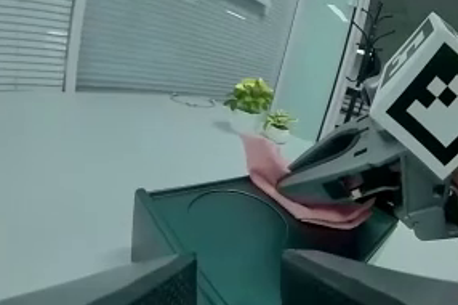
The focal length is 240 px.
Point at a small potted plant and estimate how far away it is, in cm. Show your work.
Pixel: (249, 101)
Endpoints: (230, 97), (265, 112)
Size in the image = sqrt((265 - 230)^2 + (112 - 97)^2) = 38 px
Real size: about 10.1 cm
Depth = focal length * real size / size in the image = 240 * 10.1 / 38 = 63.8 cm
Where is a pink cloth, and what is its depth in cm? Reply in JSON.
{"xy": [266, 164], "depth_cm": 24.1}
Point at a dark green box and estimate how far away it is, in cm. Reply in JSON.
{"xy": [239, 233], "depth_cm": 17.2}
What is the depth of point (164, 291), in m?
0.071
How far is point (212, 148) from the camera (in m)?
0.512
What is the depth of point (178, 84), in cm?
98.1
